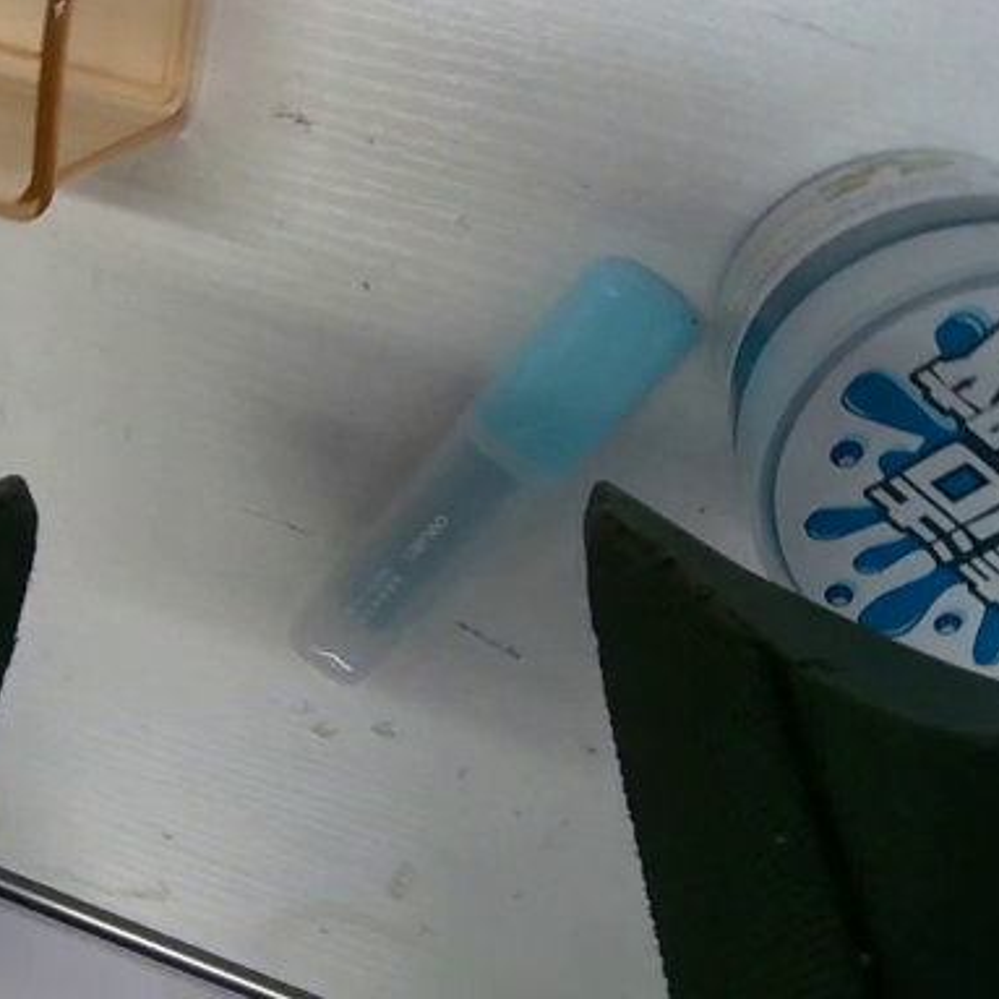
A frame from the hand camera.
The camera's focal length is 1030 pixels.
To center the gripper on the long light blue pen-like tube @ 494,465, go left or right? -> Hmm, right.
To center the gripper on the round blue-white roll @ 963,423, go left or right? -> Hmm, right.
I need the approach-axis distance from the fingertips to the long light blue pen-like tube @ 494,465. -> Close to 3.6 centimetres.
